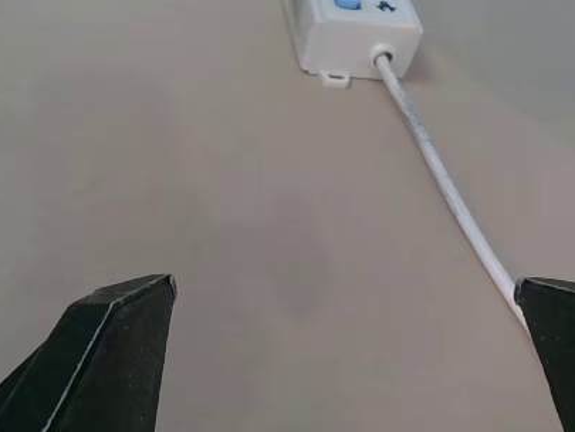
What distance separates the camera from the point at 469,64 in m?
0.35

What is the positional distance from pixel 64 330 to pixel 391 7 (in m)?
0.27

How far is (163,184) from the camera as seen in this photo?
0.25 metres

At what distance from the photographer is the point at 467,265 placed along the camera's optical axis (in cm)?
26.6

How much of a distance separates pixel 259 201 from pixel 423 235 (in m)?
0.08

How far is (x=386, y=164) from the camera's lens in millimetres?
295

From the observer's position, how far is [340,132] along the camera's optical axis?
0.30 m

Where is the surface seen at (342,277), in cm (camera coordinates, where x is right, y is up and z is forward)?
(2.4, -2.7, 24.2)

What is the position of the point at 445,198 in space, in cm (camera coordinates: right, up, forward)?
(8.2, 0.9, 29.0)

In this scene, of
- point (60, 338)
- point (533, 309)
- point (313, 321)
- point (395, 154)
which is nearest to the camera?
point (60, 338)

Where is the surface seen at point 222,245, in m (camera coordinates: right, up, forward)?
(-0.027, -0.012, 0.237)

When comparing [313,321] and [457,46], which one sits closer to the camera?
[313,321]

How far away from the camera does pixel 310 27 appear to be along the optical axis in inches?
11.42

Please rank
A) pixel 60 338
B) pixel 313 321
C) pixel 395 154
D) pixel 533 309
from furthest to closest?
pixel 395 154
pixel 313 321
pixel 533 309
pixel 60 338

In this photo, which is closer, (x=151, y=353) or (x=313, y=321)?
(x=151, y=353)

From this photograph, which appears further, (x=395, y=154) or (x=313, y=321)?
(x=395, y=154)

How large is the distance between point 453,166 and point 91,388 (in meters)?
0.26

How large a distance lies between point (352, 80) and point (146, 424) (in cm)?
27.6

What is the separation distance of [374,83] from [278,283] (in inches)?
6.31

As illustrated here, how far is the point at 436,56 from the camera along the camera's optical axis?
34.5 cm

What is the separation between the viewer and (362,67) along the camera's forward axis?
310 millimetres

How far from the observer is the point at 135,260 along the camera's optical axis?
0.22 m
